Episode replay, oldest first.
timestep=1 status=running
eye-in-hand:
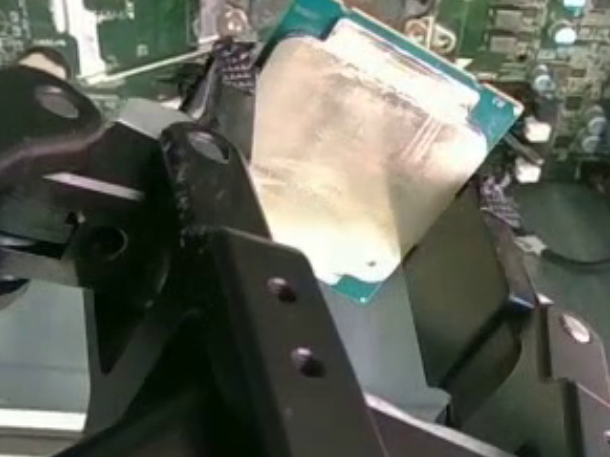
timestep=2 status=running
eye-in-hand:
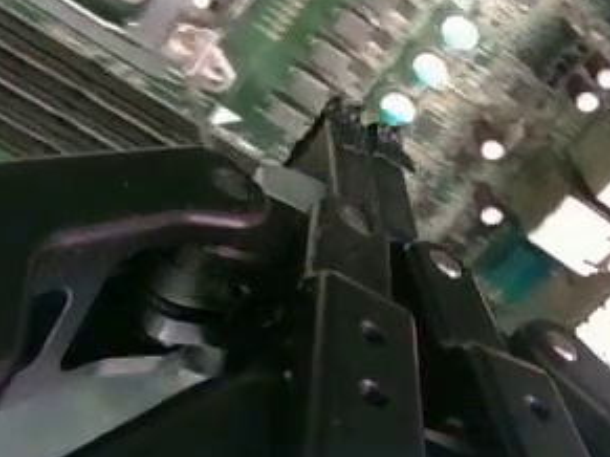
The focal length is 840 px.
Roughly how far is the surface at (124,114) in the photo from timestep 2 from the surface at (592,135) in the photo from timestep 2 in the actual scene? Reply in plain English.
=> Straight line: 5.2 inches.
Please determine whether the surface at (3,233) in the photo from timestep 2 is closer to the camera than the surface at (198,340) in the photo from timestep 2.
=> yes
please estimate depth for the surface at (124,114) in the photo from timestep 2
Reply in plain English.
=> That's 9.2 inches.
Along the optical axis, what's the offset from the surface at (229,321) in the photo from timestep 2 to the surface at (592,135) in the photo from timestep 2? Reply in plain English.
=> Looks like 4.8 inches.
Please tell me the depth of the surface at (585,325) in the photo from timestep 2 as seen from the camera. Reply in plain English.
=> Its depth is about 9.1 inches.
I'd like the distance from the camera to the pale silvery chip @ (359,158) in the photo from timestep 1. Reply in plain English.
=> Depth: 5.7 inches.
